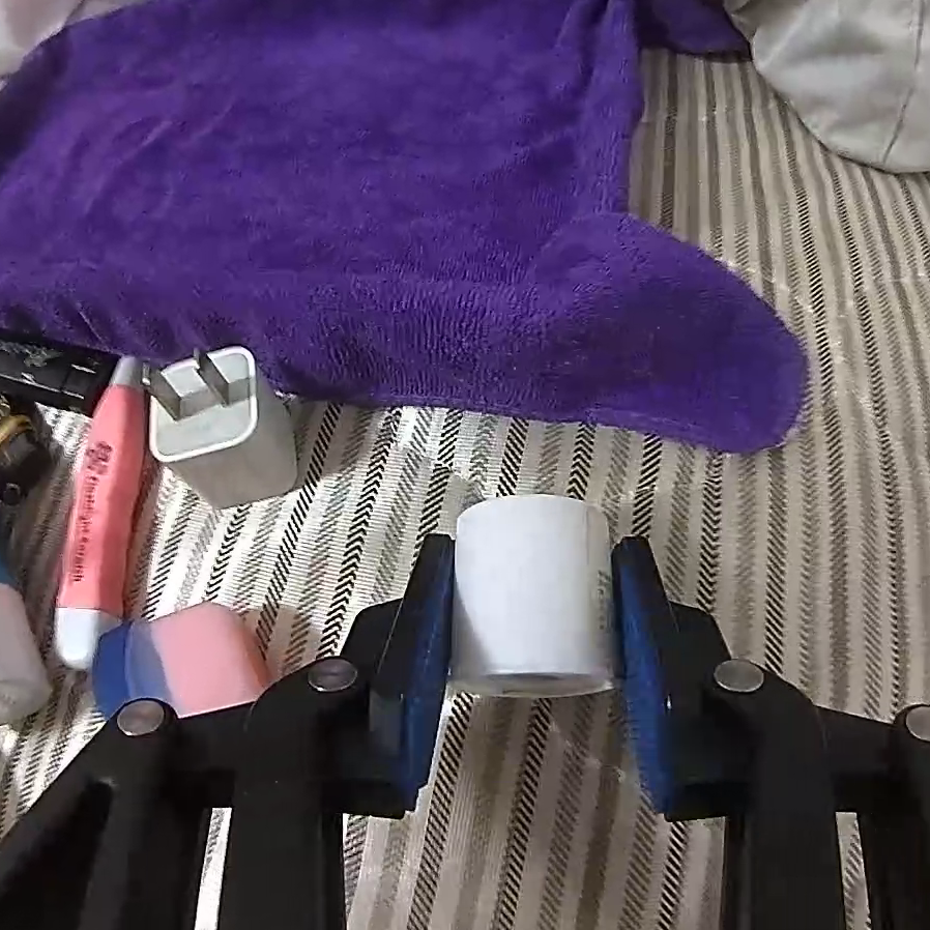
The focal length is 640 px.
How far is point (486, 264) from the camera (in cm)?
17.4
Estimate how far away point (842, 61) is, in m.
0.18
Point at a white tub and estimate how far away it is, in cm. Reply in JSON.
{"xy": [531, 610], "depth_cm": 9.5}
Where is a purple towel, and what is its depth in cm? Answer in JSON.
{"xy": [317, 185], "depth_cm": 19.7}
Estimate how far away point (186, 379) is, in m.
0.13
